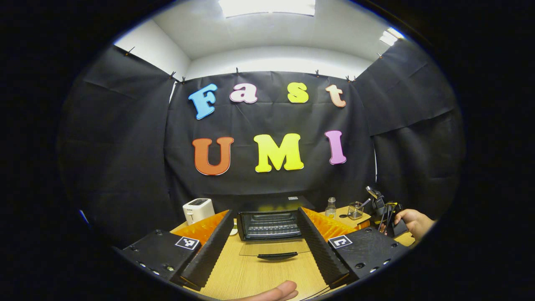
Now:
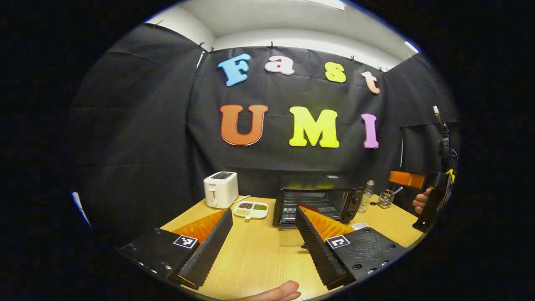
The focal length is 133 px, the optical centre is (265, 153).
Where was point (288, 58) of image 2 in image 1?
[251, 85]
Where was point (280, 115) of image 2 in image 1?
[245, 145]
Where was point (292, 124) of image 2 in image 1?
[257, 152]
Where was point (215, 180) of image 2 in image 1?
[191, 206]
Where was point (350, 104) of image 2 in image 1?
[314, 123]
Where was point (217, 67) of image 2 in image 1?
[187, 99]
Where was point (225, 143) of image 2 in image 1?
[199, 173]
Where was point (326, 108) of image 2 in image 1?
[289, 132]
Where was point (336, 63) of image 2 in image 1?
[298, 82]
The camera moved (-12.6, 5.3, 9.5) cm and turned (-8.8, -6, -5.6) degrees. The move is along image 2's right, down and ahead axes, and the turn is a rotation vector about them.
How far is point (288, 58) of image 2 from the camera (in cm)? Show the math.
Match in image 1: (251, 85)
Lens distortion: too large to triangulate
Depth by eye: about 79.9 cm
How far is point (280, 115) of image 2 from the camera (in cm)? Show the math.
Match in image 1: (245, 145)
Lens distortion: too large to triangulate
Depth by eye: about 80.9 cm
